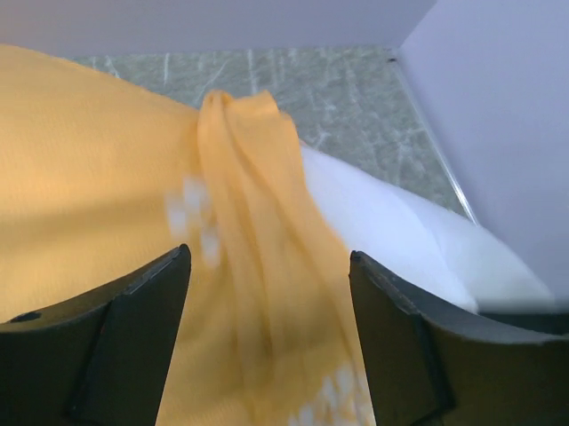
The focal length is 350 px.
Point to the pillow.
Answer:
[382, 223]

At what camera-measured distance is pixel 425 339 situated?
0.07 meters

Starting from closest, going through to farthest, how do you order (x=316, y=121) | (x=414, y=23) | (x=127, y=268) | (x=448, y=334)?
(x=448, y=334), (x=127, y=268), (x=316, y=121), (x=414, y=23)

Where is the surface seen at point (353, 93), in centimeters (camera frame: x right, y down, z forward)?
(14.1, -24.4, 69.5)

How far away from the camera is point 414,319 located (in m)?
0.08

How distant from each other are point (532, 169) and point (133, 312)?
2.427 ft

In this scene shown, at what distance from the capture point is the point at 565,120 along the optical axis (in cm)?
57.0

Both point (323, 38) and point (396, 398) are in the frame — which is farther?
point (323, 38)

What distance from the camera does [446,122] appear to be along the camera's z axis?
75.5 cm

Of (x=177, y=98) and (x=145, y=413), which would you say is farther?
(x=177, y=98)

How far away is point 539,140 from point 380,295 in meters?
0.68

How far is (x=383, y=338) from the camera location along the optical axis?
10.1 centimetres

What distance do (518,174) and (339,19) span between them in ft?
1.47

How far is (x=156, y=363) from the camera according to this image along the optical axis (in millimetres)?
112

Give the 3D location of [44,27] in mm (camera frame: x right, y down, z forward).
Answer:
(-316, -249, 457)

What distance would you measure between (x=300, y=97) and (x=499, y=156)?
408 millimetres

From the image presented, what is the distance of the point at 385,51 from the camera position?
780mm

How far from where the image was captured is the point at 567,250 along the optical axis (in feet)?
2.02
